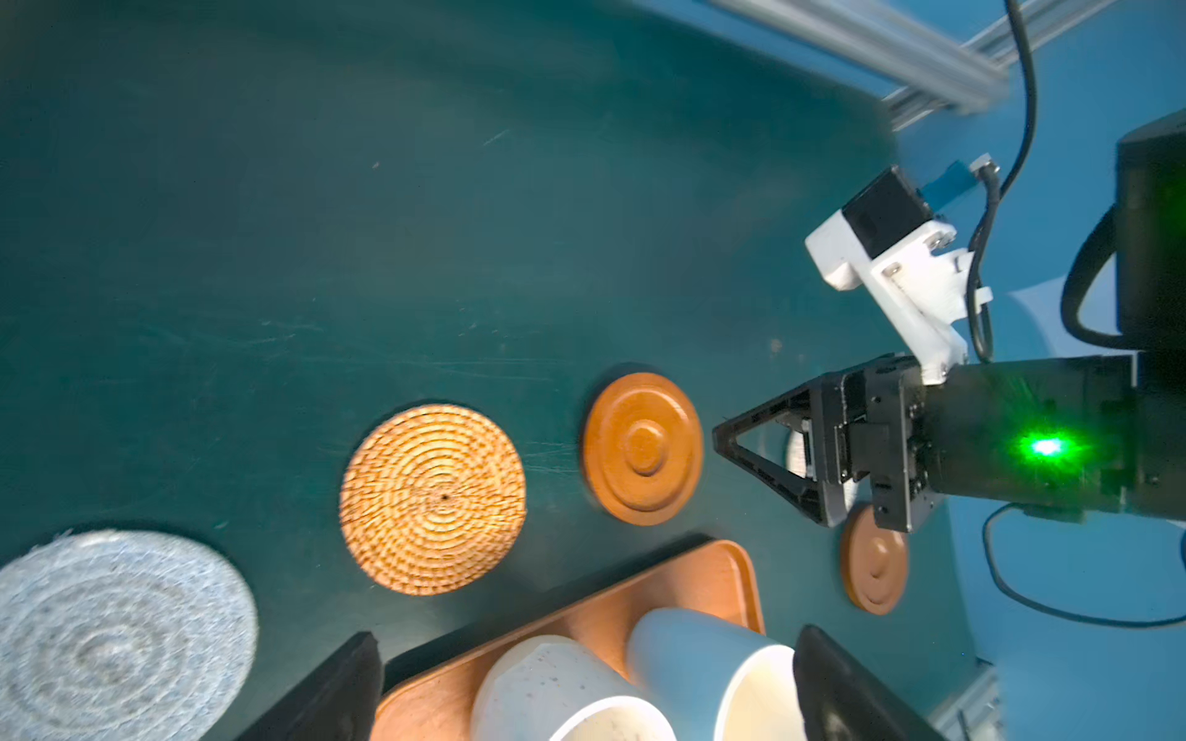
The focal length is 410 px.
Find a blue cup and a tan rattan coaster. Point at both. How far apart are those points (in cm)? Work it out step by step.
Blue cup: at (714, 672), depth ≈ 22.8 cm
Tan rattan coaster: at (434, 487), depth ≈ 24.9 cm
Offset in the image plane ≈ 18.5 cm
Depth offset = 24.9 − 22.8 = 2.1 cm
Straight-line distance = √(offset in the image plane² + depth offset²) = √(18.5² + 2.1²) = 18.6 cm
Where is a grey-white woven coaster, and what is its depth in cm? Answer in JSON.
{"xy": [130, 626], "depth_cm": 18.4}
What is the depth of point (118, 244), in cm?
19.2
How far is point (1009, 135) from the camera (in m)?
0.47
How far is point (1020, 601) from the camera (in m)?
0.51
